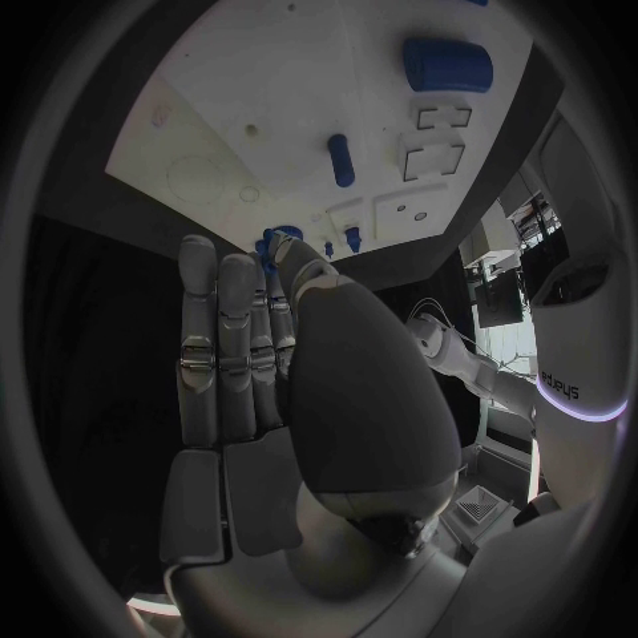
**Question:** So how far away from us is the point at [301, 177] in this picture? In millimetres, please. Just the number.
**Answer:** 162

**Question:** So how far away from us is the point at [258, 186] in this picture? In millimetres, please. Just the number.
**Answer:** 168

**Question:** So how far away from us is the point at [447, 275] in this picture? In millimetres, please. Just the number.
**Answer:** 1212

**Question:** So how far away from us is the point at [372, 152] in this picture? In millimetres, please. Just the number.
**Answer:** 148

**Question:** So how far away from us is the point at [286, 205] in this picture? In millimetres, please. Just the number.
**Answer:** 204

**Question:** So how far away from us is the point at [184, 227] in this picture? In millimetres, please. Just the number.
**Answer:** 194

